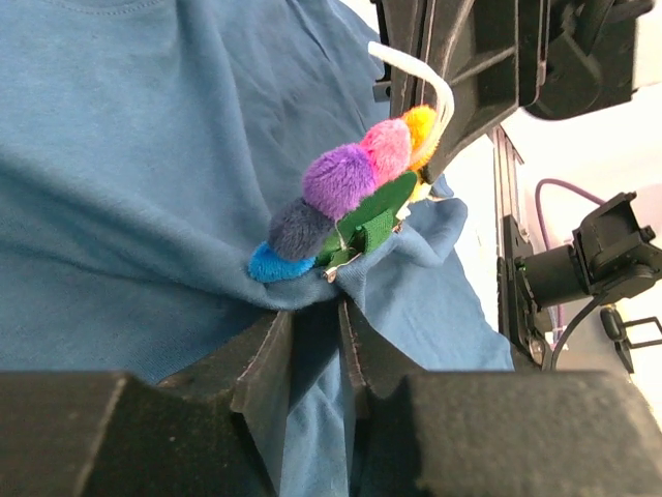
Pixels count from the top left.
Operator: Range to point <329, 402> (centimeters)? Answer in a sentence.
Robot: The distance between the lens and point <329, 402> is 18.3 centimeters.
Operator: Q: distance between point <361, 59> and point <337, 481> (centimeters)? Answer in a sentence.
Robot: Measured in 3D, the distance from point <361, 59> to point <337, 481> is 30.6 centimeters.
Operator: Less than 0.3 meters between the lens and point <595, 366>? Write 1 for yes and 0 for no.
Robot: 0
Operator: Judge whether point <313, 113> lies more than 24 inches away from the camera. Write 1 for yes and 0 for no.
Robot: 0
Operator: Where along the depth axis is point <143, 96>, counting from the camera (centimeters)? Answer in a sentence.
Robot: Seen from the camera, point <143, 96> lies at a depth of 16.9 centimeters.
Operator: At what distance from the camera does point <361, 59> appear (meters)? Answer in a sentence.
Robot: Point <361, 59> has a depth from the camera of 0.335 meters.
